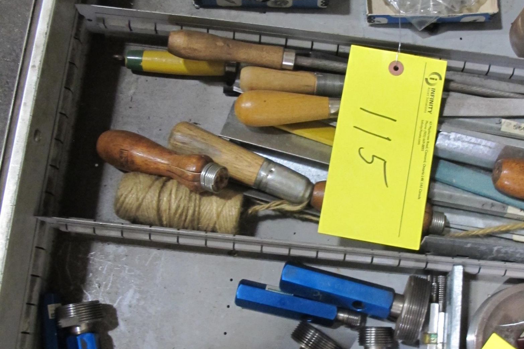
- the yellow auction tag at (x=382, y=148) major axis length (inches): 6.1
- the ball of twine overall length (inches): 4.0
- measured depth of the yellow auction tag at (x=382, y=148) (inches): 23.4
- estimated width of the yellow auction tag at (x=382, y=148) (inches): 3.2
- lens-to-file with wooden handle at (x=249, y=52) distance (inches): 23.9
